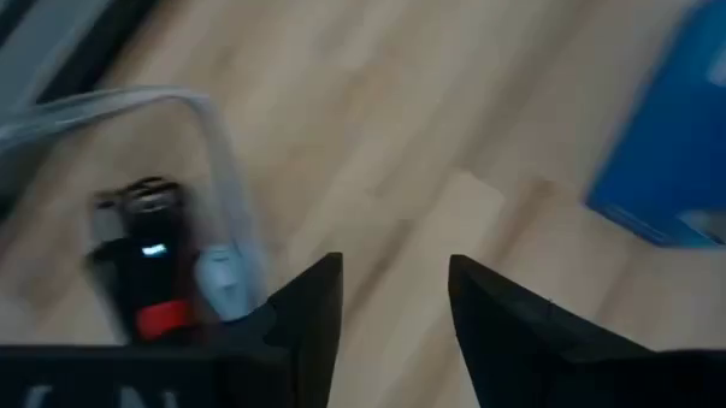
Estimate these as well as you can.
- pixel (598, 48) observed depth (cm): 28.6
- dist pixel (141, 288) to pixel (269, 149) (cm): 12.2
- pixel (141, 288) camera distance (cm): 24.2
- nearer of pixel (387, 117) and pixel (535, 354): pixel (535, 354)
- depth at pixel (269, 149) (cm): 28.1
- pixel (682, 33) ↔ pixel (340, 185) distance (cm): 27.3
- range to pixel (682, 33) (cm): 28.1
